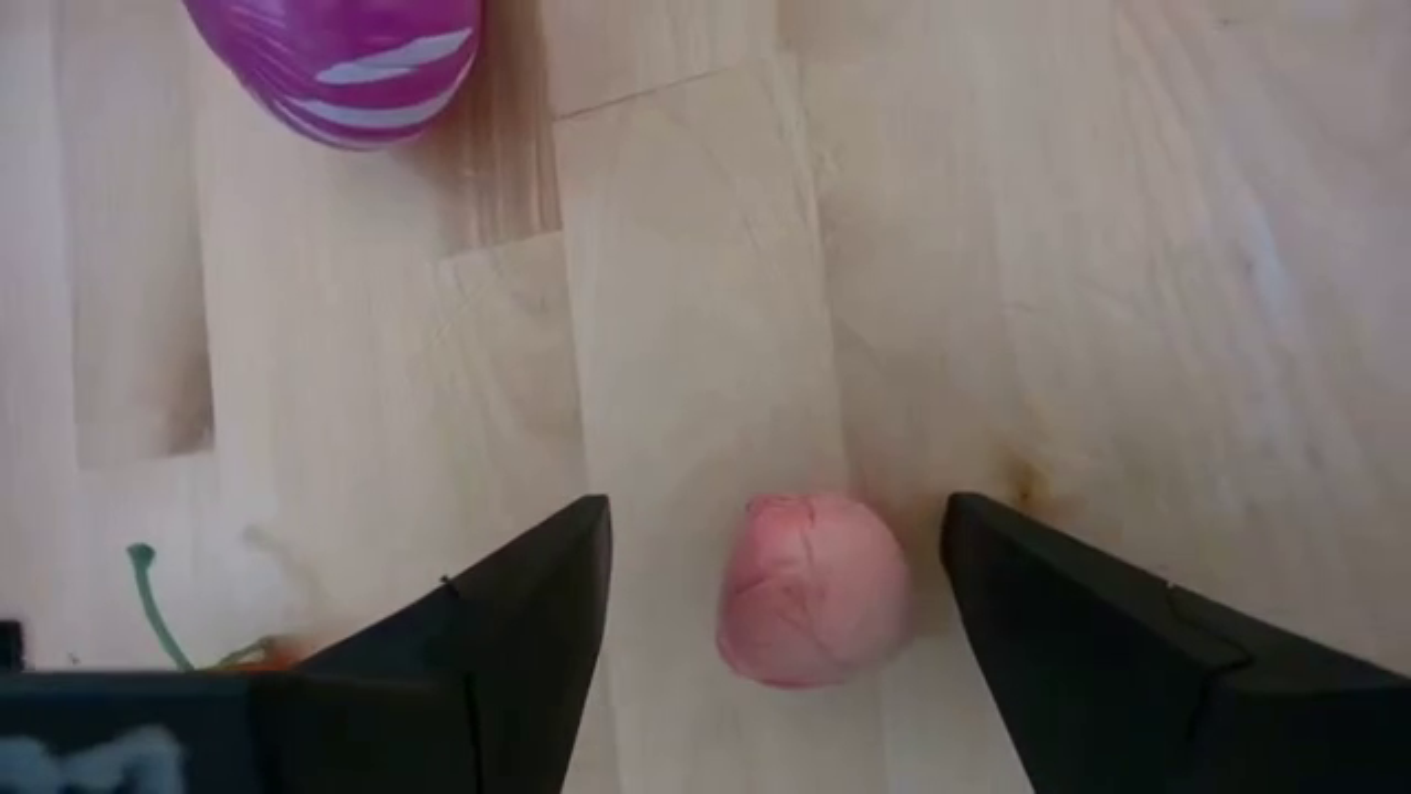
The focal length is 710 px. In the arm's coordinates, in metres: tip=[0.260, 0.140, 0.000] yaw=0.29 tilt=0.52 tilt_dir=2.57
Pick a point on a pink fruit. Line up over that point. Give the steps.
Pink fruit: pixel (814, 589)
Going straight down, the gripper lands at: (774, 520)
Offset right in the image ≈ 0.009 m
Offset up in the image ≈ -0.006 m
Image right, in the arm's axes = (cos(yaw), sin(yaw)) = (cos(0.29), sin(0.29)) = (0.958, 0.286)
Image up, in the arm's axes = (-sin(yaw), cos(yaw)) = (-0.286, 0.958)
Move = offset right × image right + offset up × image up = 0.009 × (0.958, 0.286) + (-0.006) × (-0.286, 0.958) = (0.010, -0.003) m
New position = tip + move = (0.260, 0.140) + (0.010, -0.003) = (0.270, 0.137) m
Length of the move = √(0.010² + (-0.003)²) = 0.010 m
Lined up to begin with (within 0.02 m)? 0.010 < 0.02, so yes
